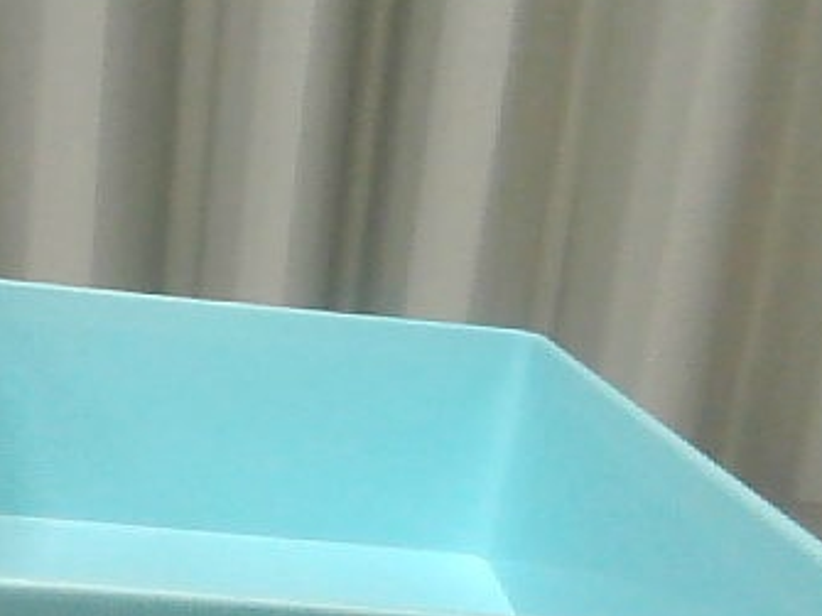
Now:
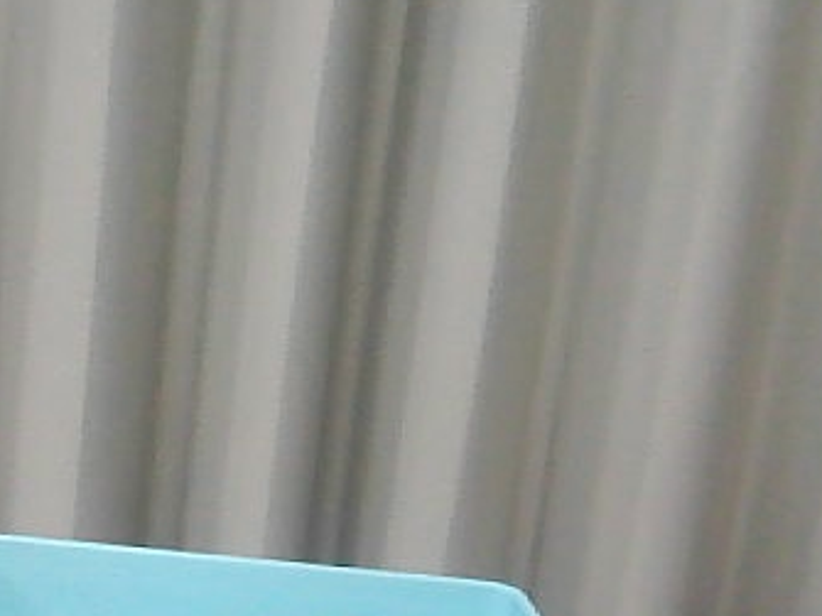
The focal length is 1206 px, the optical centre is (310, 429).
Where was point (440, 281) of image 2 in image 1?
[453, 66]
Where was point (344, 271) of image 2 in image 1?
[355, 61]
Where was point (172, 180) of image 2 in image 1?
out of view
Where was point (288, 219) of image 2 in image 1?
[297, 2]
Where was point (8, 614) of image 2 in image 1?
[29, 363]
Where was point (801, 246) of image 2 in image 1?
[820, 27]
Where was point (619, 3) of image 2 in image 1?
out of view
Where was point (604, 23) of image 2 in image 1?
out of view
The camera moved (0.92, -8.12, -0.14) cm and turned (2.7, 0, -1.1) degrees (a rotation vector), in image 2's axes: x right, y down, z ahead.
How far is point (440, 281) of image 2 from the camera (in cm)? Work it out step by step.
In image 1: (453, 66)
Lens distortion: small
With the camera's turn undone = (453, 66) rotated by (-2.7, 0, 1.1) degrees = (457, 130)
Parallax in y = 130 - 281 = -151 px
Pixels from centre = 130 - 429 = -299 px
Depth = (focal length * move down - pixels from centre * move ahead) / parallax = (1206 * (-8.12) - (-299) * (-0.14)) / (-151) = (-9792.72 - 41.86) / (-151) = -9834.58 / (-151) = 65.1 cm
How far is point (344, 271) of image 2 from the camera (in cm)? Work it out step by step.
In image 1: (355, 61)
Lens distortion: small
With the camera's turn undone = (355, 61) rotated by (-2.7, 0, 1.1) degrees = (361, 123)
Parallax in y = 123 - 271 = -148 px
Pixels from centre = 123 - 429 = -306 px
Depth = (focal length * move down - pixels from centre * move ahead) / parallax = (1206 * (-8.12) - (-306) * (-0.14)) / (-148) = (-9792.72 - 42.84) / (-148) = -9835.56 / (-148) = 66.5 cm
